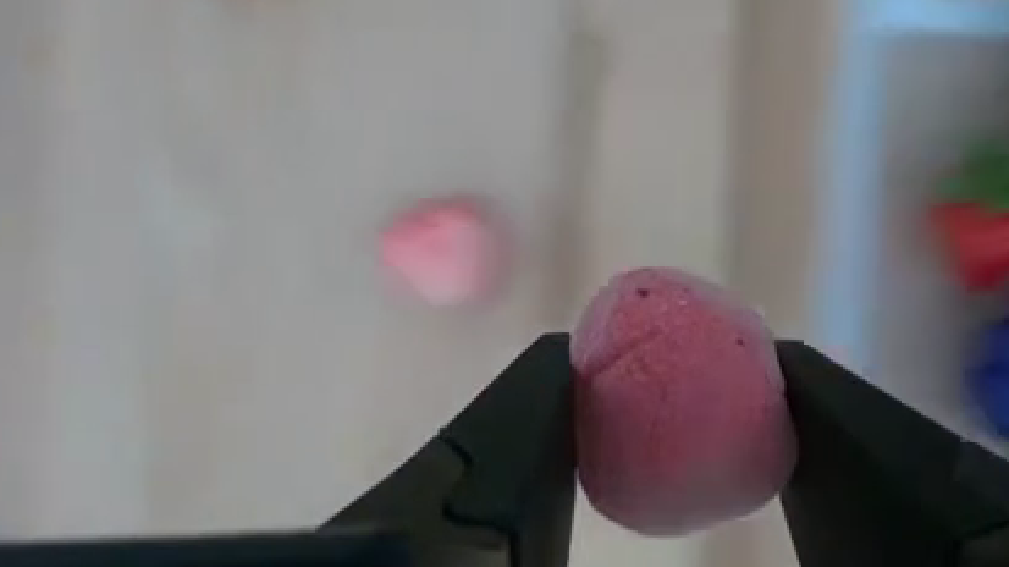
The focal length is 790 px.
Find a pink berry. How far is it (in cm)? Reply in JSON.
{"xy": [670, 397], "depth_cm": 8.9}
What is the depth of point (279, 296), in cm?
22.3
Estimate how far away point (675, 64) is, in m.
0.22
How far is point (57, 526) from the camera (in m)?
0.22
